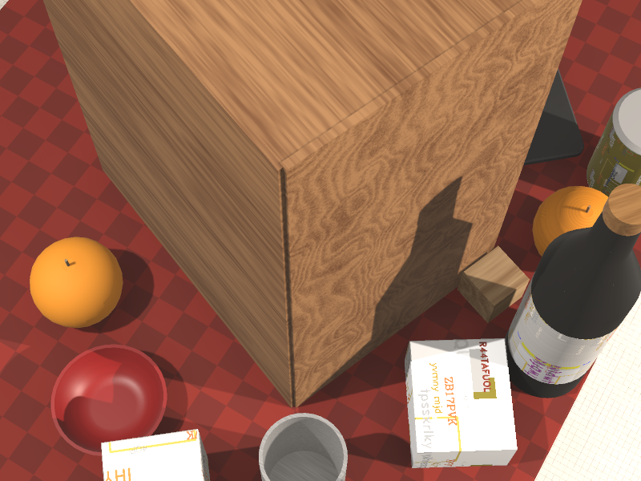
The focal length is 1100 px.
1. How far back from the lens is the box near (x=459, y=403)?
~0.912 m.
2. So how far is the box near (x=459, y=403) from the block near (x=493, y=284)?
~0.119 m.
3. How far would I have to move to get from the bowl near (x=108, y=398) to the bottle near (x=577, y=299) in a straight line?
~0.419 m.
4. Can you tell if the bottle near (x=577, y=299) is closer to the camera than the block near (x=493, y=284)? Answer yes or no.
Yes.
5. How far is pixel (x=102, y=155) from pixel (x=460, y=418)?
~0.402 m.
